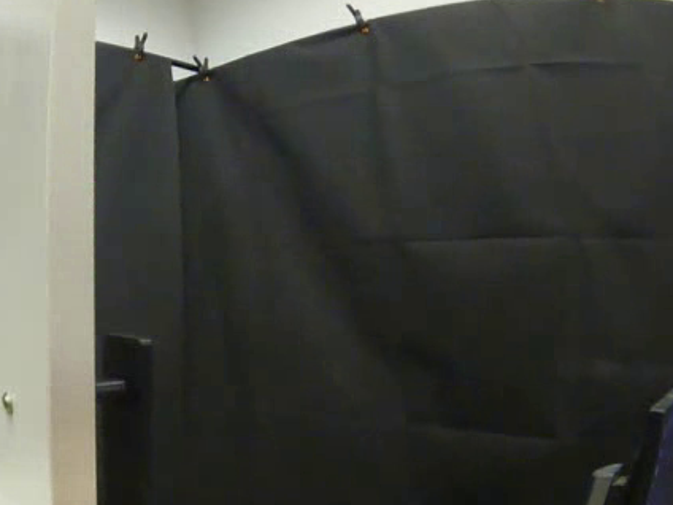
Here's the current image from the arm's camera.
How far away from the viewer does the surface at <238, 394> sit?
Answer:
115.6 cm
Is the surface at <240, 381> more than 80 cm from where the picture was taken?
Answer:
yes
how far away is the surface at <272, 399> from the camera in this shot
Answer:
111.9 cm
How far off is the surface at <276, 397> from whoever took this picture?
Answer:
111.7 cm
